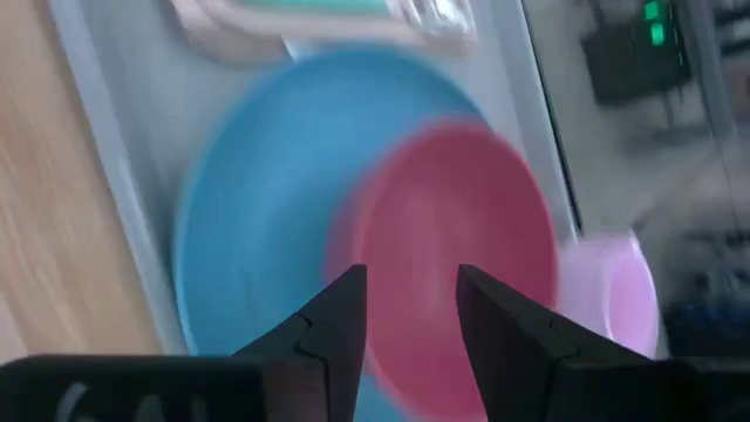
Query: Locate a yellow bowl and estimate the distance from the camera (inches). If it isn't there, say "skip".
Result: skip
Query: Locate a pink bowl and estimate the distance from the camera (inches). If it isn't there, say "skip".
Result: [456, 235], 9.5 inches
